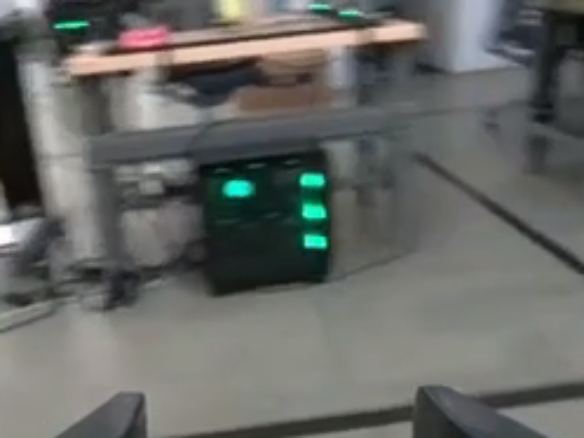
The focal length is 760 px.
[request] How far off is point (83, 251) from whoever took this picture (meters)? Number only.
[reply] 3.00
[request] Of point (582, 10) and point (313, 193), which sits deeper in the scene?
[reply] point (582, 10)
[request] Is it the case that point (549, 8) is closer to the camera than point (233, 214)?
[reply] no
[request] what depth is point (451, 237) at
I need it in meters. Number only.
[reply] 3.09
